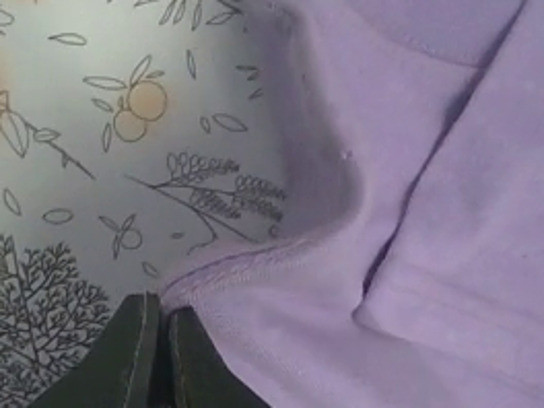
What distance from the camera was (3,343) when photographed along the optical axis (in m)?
0.209

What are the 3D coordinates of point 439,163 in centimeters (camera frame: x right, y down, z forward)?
(4.3, -1.0, 21.7)

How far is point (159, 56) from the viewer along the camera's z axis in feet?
0.645

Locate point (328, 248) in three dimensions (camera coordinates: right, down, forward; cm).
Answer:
(1.4, 1.2, 21.3)

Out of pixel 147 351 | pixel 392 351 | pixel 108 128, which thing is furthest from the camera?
pixel 392 351

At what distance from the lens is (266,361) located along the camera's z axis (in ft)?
0.719

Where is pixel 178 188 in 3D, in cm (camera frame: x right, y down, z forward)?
(-2.5, -0.4, 20.8)

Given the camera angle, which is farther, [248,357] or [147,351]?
[248,357]

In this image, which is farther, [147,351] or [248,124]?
[248,124]

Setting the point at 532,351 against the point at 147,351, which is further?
the point at 532,351

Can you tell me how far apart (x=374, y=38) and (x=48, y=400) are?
134 millimetres

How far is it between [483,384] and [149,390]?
0.569ft

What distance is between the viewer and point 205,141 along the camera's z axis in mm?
206

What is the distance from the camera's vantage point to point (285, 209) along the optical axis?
217 millimetres

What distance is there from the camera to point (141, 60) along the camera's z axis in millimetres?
196

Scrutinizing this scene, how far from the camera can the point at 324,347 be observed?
0.227m

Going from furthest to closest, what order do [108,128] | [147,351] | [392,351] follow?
[392,351]
[108,128]
[147,351]

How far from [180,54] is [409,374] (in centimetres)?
11.4

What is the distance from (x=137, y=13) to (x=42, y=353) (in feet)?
0.307

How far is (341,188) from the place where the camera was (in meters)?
0.209

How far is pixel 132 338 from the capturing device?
0.390ft

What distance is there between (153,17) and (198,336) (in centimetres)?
9.9

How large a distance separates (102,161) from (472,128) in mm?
95
